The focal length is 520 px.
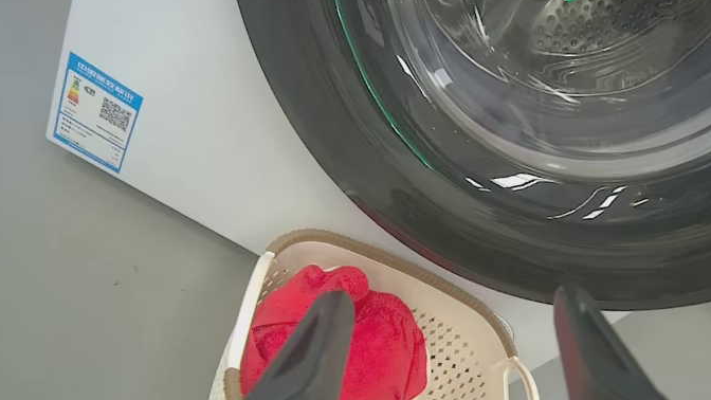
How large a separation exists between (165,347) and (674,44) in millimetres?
537

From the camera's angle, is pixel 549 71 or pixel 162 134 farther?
pixel 162 134

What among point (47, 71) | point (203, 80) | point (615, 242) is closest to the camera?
point (615, 242)

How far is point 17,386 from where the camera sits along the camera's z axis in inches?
17.98

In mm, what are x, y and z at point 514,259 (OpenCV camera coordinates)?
(137, 51, 421)

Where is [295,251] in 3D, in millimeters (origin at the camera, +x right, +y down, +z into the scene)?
(-53, 50, 502)

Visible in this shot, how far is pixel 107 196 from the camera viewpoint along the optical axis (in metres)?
0.61

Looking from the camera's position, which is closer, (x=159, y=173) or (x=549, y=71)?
(x=549, y=71)

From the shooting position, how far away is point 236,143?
53.2 centimetres

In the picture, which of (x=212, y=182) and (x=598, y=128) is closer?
(x=598, y=128)

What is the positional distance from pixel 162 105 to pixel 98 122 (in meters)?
0.08

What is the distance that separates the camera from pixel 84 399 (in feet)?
1.54

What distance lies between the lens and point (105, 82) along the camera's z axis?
20.90 inches

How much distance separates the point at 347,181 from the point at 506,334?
272mm

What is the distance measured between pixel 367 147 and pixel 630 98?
0.22 m

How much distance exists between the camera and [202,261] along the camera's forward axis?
61.7 centimetres

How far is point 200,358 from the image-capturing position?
54.2cm

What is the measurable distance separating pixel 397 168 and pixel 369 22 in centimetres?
11.7

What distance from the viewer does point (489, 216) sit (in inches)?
17.11

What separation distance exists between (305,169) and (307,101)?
104 mm

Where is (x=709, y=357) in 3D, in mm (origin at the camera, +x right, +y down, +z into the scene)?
(884, 389, 1108)

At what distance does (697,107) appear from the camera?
0.38 m

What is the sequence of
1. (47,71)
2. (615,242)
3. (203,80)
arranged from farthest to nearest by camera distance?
(47,71) > (203,80) > (615,242)
